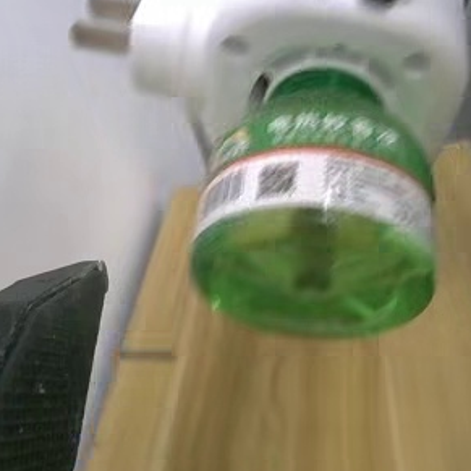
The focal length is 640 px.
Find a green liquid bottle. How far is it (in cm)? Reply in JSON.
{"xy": [277, 274], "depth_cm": 9.6}
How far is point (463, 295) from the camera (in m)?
0.447
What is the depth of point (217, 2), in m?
0.118
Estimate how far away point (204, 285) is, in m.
0.100
